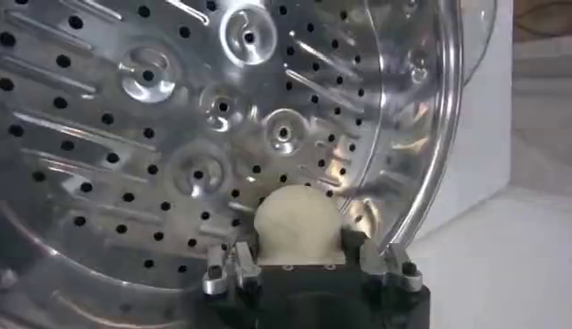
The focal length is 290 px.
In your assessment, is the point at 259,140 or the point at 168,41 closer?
the point at 168,41

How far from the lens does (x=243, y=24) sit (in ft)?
0.651

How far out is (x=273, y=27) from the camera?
20.7cm

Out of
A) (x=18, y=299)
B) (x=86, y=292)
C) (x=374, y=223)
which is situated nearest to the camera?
(x=18, y=299)

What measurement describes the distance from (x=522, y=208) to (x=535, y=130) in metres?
0.391

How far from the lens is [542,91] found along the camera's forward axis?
102.6cm

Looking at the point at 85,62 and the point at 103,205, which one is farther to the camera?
the point at 103,205

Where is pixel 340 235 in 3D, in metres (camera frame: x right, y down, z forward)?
(0.034, 0.043, 0.189)

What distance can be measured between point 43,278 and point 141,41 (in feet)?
0.500

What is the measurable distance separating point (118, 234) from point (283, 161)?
12.7 cm

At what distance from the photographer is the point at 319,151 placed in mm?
242

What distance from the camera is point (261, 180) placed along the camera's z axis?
0.226m

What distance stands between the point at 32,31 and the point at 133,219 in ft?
0.394

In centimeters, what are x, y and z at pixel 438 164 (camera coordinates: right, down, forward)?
(10.7, -0.3, 20.7)

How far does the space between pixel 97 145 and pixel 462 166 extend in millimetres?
588

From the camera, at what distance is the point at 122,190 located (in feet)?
0.626

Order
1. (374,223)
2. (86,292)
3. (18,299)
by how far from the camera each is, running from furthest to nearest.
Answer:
1. (374,223)
2. (86,292)
3. (18,299)

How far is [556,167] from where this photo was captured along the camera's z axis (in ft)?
2.102

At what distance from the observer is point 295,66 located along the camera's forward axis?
0.220 meters

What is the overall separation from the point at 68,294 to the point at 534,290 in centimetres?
54.5

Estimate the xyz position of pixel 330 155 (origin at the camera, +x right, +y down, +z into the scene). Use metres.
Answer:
(0.035, -0.011, 0.246)

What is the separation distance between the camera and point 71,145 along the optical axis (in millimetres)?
173

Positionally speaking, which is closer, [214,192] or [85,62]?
[85,62]
